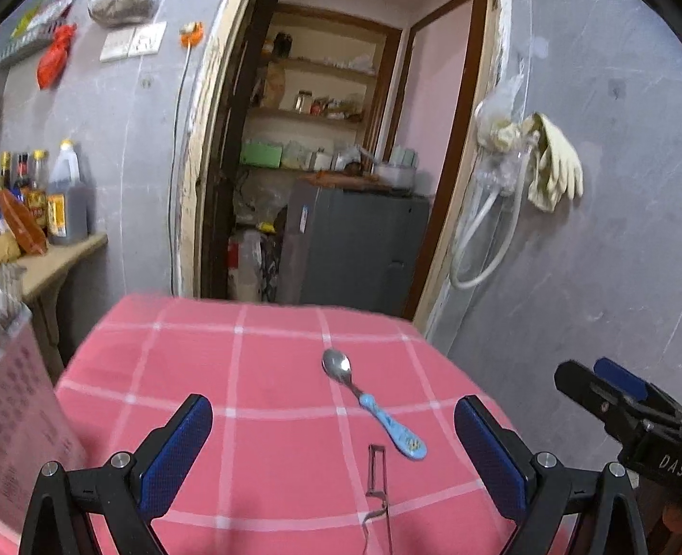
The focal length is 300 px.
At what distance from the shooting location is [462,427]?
94mm

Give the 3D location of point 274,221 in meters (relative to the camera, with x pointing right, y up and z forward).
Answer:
(-0.382, 0.334, 1.681)

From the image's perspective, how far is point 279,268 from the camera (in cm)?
155.7

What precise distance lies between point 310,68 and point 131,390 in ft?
6.826

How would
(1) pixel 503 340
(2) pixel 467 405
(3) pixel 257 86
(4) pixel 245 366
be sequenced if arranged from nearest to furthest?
(2) pixel 467 405
(4) pixel 245 366
(1) pixel 503 340
(3) pixel 257 86

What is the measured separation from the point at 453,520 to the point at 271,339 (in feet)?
0.848

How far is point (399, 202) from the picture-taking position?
1.139m

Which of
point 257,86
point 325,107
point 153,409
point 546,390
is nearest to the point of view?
point 153,409

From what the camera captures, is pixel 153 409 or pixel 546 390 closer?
pixel 153 409

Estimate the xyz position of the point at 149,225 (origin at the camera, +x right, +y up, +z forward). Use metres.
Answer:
(-0.458, 0.138, 0.599)

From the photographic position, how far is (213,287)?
147.1 cm

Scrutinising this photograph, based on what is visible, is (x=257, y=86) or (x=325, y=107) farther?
(x=325, y=107)

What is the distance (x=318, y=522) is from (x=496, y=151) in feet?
2.743

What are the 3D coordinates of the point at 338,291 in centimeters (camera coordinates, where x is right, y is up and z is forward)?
(-1.0, -5.5, 119.7)

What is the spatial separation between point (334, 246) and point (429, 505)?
993 millimetres

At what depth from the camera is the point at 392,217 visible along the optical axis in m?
1.148

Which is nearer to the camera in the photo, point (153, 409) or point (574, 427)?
point (153, 409)

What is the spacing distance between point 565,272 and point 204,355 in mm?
726

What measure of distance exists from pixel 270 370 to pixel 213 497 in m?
0.145

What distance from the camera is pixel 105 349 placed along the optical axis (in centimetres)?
24.7

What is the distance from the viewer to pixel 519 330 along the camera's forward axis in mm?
665

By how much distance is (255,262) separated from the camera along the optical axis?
5.203ft

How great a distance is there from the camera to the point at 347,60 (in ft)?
5.280
